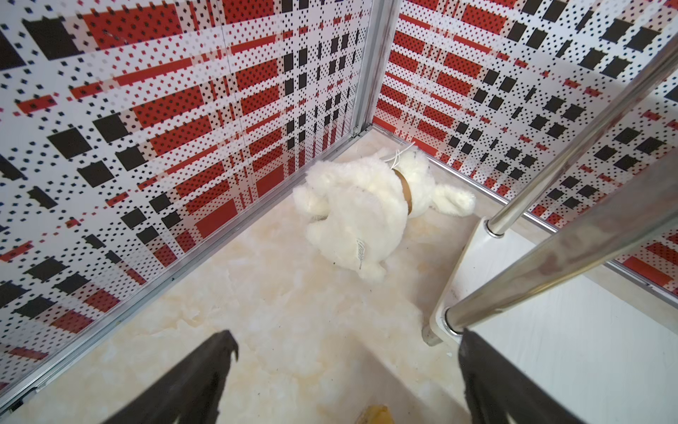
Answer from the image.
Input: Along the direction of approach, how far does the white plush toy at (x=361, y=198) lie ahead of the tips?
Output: roughly 195 mm
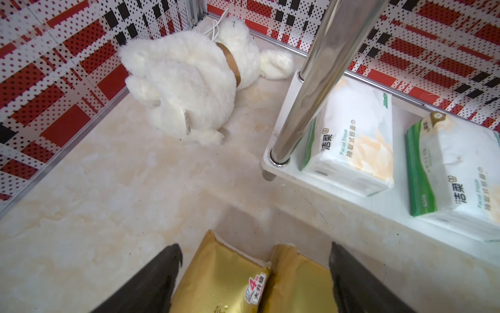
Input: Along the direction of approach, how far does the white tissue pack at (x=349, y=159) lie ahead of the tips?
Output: roughly 102 mm
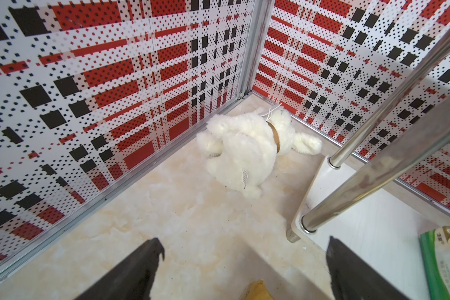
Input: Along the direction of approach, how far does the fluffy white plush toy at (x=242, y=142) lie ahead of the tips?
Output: roughly 206 mm
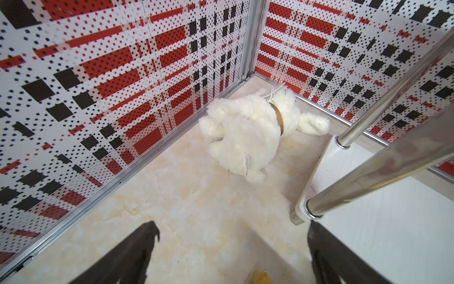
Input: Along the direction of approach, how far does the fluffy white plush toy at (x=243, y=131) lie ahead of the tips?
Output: roughly 173 mm
